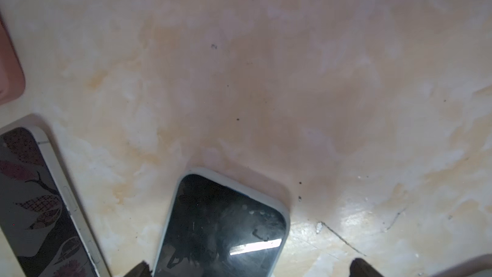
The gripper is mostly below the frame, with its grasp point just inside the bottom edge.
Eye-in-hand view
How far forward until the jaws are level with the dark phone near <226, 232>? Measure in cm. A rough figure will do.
Around 3 cm.
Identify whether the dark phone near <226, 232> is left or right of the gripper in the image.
Left.
